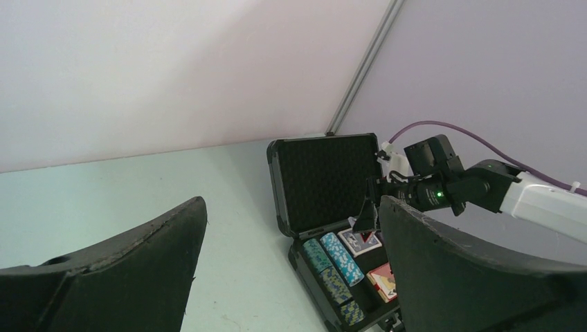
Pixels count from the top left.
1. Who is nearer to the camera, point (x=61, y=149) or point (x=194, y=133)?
point (x=61, y=149)
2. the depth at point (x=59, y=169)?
24.1 inches
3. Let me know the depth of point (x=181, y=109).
27.6 inches
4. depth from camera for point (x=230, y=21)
24.5 inches
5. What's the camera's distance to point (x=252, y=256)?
24.5 inches
